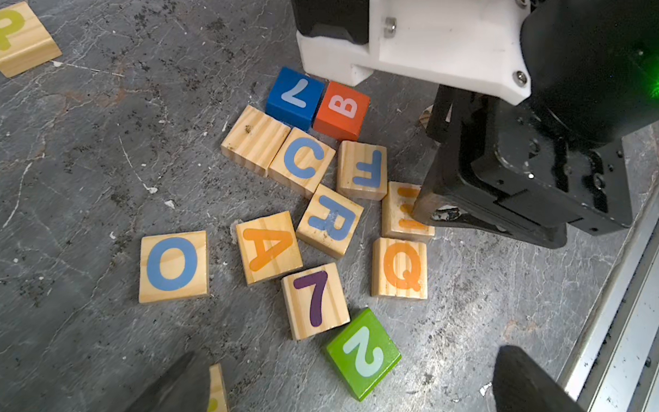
How much distance separates the camera from the point at [609, 102]? Tell me briefly.
The camera is 113 mm from the point at [609, 102].
In this picture, how far from the camera is the point at [522, 180]? Tell me briefly.
That's 123 mm.
distance camera the point at [481, 250]
Tell me briefly.
It's 239 mm away.
